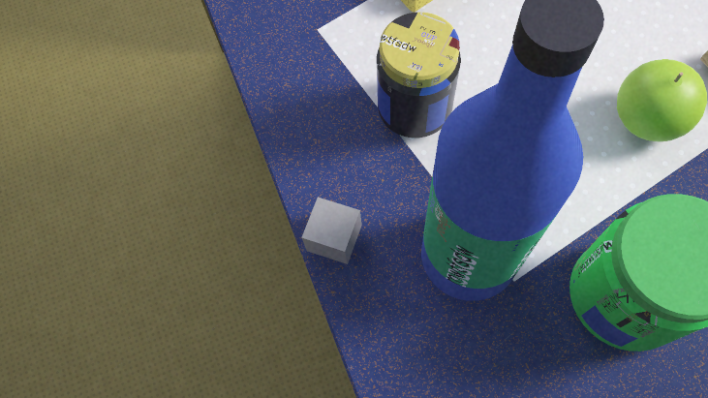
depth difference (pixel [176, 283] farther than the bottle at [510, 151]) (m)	0.850
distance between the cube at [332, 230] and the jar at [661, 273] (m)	0.225
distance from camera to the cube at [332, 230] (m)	0.501
